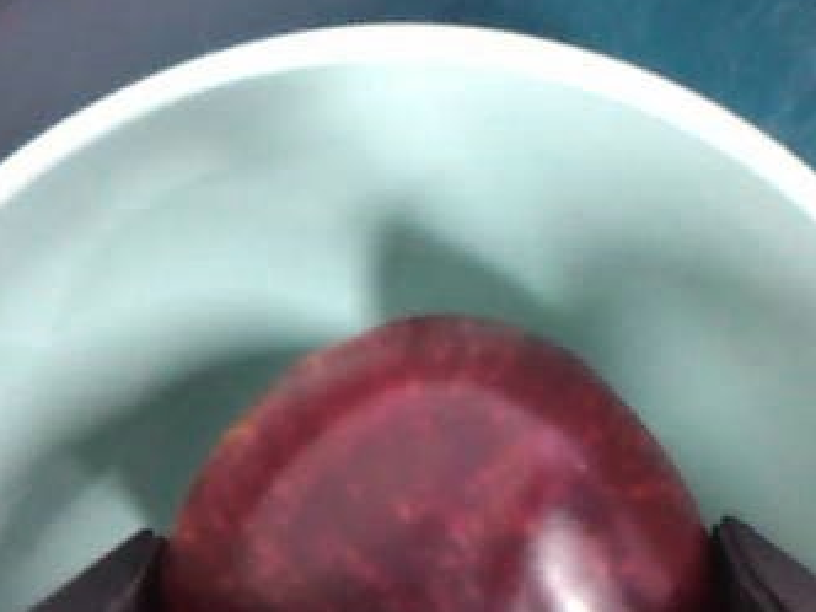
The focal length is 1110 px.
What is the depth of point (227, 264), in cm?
14.8
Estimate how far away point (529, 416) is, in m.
0.113
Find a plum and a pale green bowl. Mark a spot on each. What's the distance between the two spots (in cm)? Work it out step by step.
Plum: pixel (451, 593), depth ≈ 10.2 cm
Pale green bowl: pixel (374, 57), depth ≈ 11.6 cm
Gap across the image ≈ 5.3 cm
Depth gap = 11.6 - 10.2 = 1.4 cm
Total distance = √(gap across the image² + depth gap²) = √(5.3² + 1.4²) = 5.5 cm
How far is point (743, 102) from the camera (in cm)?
17.5
